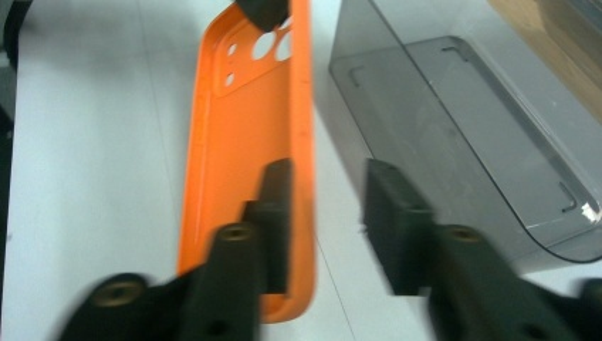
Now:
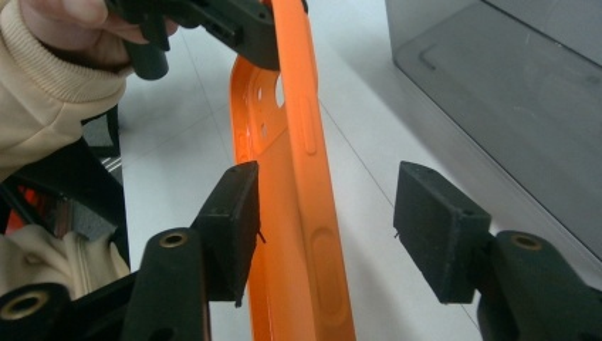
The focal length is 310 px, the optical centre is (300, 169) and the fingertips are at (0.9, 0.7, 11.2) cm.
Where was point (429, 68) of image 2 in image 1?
[354, 84]
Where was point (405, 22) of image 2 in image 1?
[347, 39]
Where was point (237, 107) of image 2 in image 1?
[207, 52]
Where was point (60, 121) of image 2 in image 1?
out of view
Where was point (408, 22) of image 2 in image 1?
[349, 40]
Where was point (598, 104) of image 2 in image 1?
[454, 155]
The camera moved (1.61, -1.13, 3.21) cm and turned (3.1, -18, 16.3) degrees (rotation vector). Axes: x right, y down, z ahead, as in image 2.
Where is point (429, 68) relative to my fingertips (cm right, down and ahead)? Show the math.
Match in image 1: (354, 84)
Lens distortion: small
Corrected for the turn = (354, 84) rotated by (-3.1, 18, -16.3) degrees = (433, 67)
Shift in x = 433 - 429 = 4 px, too small to triangulate
Depth by eye ≈ 23.8 cm
Right of the camera = (x - centre x) · depth / focal length = (429 - 300) · 23.8 / 310 = 9.9 cm
Down from the camera = (y - centre y) · depth / focal length = (68 - 169) · 23.8 / 310 = -7.8 cm
Offset = (right, down, depth) - fingertips = (9.9, -7.8, 23.8) - (0.9, 0.7, 11.2) = (9.0, -8.5, 12.6) cm
Between the fingers? no
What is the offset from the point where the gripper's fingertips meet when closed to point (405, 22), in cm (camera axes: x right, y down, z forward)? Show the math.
Match in image 1: (347, 39)
Lens distortion: small
Corrected for the turn = (347, 39) rotated by (-3.1, 18, -16.3) degrees = (411, 26)
Shift in x = 411 - 405 = 6 px, too small to triangulate
Depth by eye ≈ 21.7 cm
Right of the camera = (x - centre x) · depth / focal length = (405 - 300) · 21.7 / 310 = 7.3 cm
Down from the camera = (y - centre y) · depth / focal length = (22 - 169) · 21.7 / 310 = -10.3 cm
Offset = (right, down, depth) - fingertips = (7.3, -10.3, 21.7) - (0.9, 0.7, 11.2) = (6.4, -11.0, 10.5) cm
Between the fingers? no
